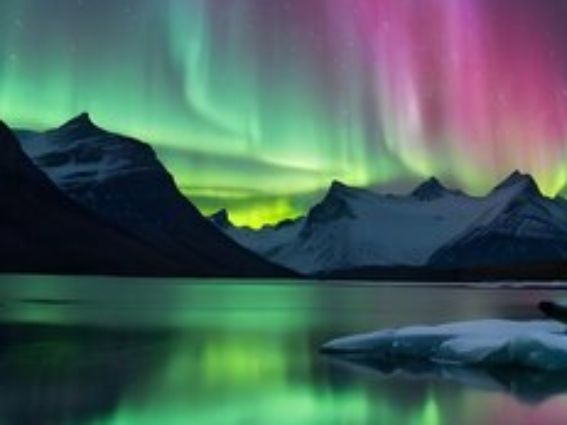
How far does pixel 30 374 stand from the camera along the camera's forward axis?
31.1m

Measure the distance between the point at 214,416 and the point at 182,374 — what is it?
10107 mm

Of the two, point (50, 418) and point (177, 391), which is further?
point (177, 391)

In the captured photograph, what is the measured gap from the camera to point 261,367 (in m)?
35.5

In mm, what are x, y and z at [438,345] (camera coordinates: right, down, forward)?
(7464, 6392, 38419)

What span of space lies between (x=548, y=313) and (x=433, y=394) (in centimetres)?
5233

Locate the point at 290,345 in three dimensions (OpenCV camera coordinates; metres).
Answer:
(0.47, 7.91, 47.68)

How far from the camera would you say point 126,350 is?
42.7 m

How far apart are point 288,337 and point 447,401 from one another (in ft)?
94.9

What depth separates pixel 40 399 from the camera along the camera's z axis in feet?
81.7

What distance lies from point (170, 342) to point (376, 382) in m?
20.9

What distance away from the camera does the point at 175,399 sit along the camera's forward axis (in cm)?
2556

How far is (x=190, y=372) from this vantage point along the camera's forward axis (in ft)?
109

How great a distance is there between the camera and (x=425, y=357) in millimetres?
38290

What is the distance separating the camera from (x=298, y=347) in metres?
45.9

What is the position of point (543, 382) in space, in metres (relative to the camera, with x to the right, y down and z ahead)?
(10.04, 6.53, 30.72)

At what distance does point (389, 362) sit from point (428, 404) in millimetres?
12455

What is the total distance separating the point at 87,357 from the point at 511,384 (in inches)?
775

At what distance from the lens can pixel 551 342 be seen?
1311 inches
